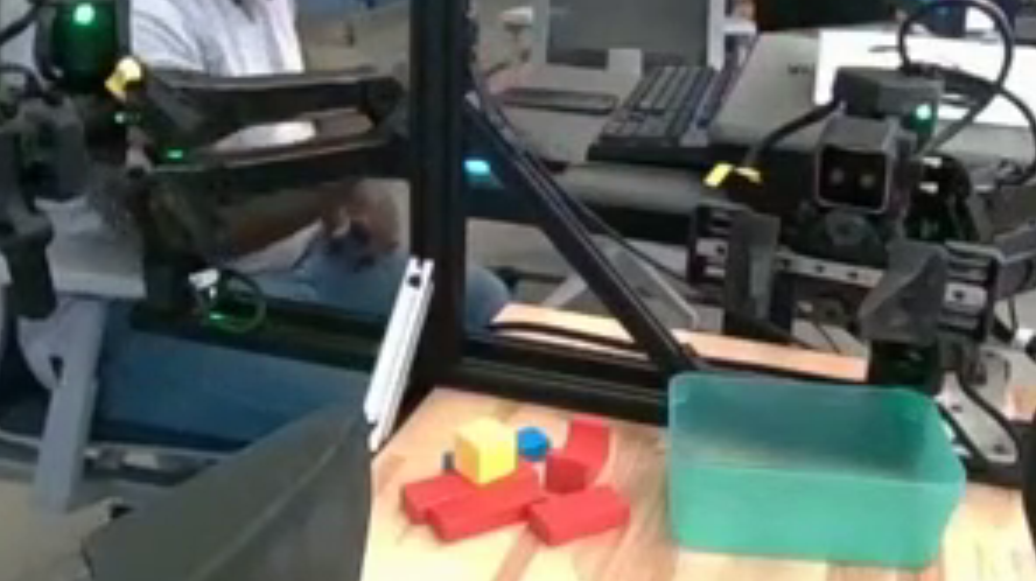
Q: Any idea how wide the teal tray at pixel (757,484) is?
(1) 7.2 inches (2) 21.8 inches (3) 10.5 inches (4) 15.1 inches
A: (1)
